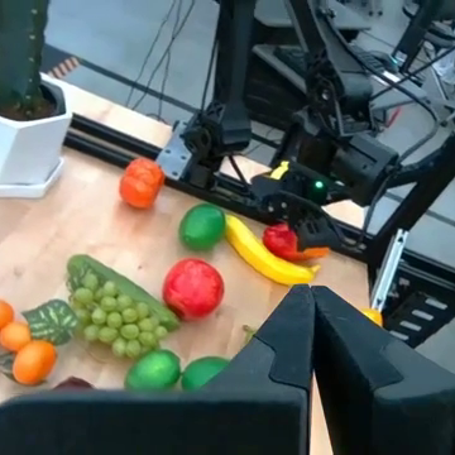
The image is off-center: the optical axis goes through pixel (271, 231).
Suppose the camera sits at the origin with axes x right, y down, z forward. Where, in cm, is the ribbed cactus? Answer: (-27.9, -23.1, 43.8)
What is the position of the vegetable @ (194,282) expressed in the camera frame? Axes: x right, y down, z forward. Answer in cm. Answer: (-9.9, 6.6, 52.7)
